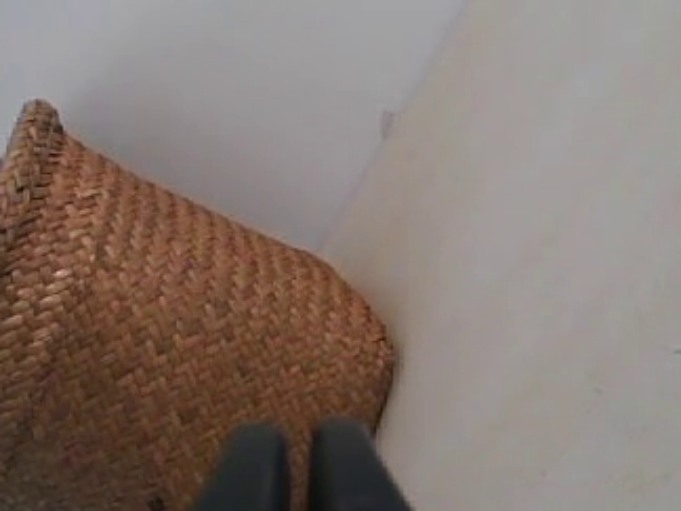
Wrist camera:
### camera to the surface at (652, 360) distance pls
Around 39.0 centimetres

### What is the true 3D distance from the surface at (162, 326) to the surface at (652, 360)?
Around 24.7 centimetres

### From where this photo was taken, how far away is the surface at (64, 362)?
Around 50.6 centimetres

